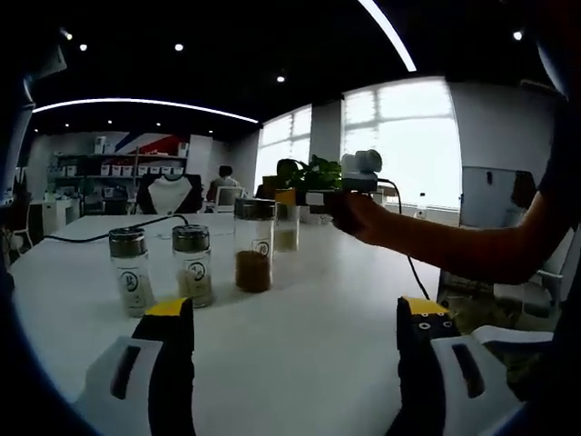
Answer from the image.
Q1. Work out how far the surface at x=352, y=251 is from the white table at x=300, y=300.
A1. About 0.30 m

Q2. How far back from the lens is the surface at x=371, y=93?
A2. About 2.29 m

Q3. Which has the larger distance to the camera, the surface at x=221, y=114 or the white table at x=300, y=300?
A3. The surface at x=221, y=114

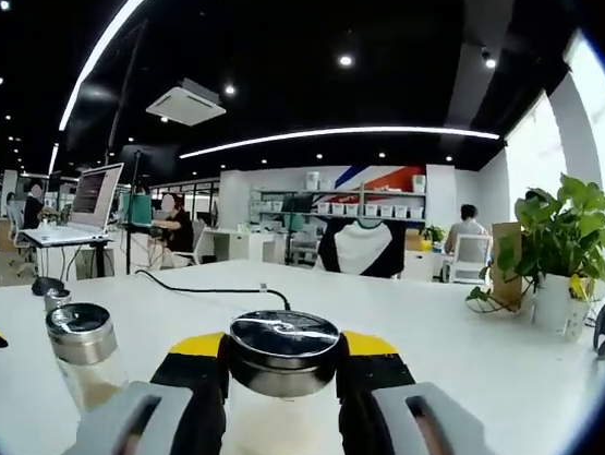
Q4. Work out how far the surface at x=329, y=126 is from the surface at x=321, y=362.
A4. About 4.54 m

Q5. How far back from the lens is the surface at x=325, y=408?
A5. About 0.19 m

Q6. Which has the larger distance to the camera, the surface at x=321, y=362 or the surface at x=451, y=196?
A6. The surface at x=451, y=196

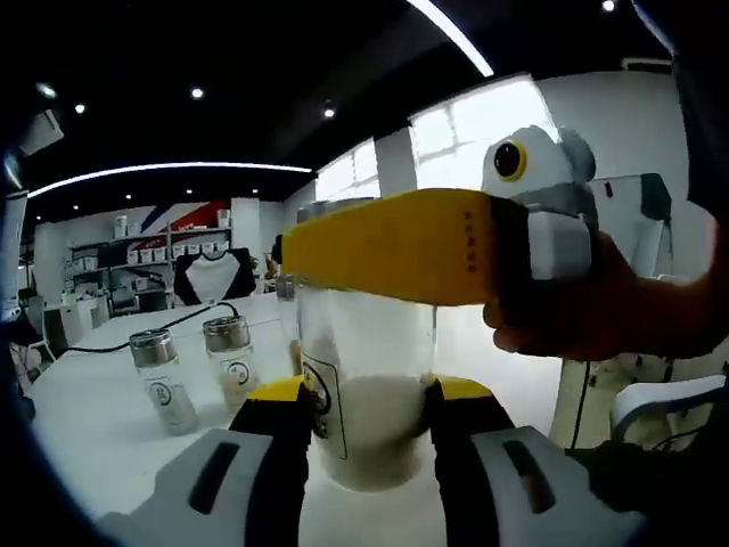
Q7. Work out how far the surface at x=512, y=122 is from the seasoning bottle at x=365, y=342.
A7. About 2.72 m

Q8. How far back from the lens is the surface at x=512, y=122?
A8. About 1.78 m

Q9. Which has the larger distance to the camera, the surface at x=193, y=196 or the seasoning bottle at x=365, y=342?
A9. The surface at x=193, y=196

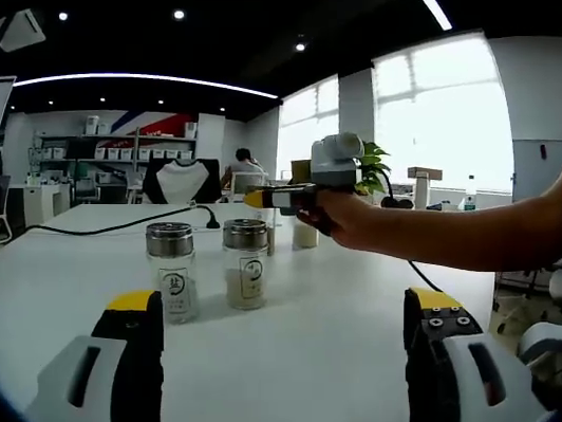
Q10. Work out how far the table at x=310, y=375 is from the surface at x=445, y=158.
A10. About 2.52 m

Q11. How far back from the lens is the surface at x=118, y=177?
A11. About 3.91 m

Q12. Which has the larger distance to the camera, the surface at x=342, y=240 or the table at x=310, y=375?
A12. The surface at x=342, y=240

